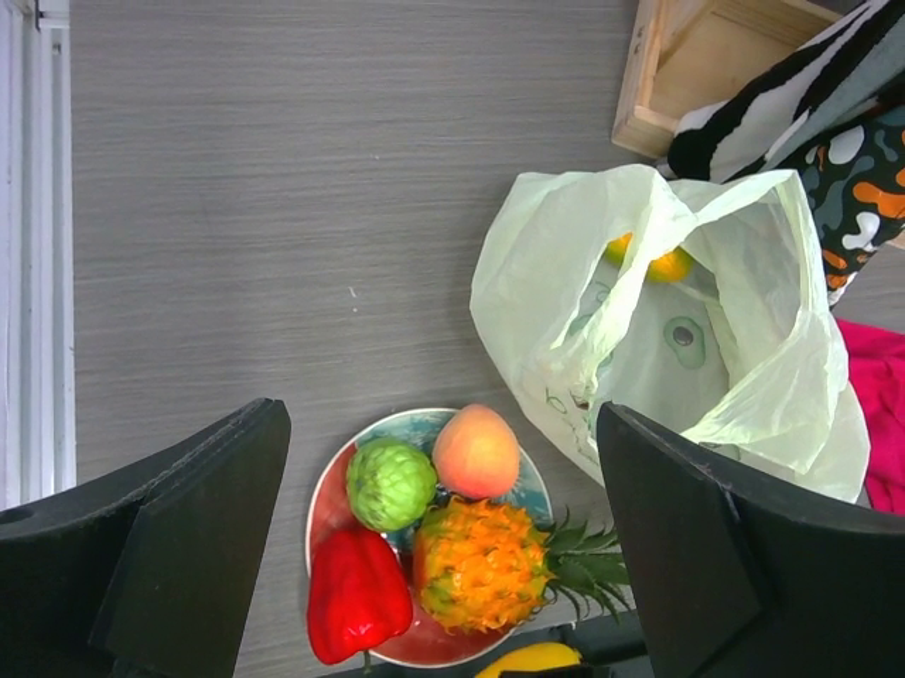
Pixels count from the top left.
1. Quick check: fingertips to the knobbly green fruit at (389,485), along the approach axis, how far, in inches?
4.2 in.
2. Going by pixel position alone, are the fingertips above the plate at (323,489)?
Yes.
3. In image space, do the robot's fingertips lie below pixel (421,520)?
No.
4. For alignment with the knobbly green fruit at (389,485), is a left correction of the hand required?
Yes.
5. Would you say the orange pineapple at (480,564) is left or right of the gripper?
Right.
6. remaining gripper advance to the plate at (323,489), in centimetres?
12.3 cm.
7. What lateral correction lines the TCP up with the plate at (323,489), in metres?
Left 0.106 m.
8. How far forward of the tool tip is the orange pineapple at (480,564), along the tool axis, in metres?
0.051 m.
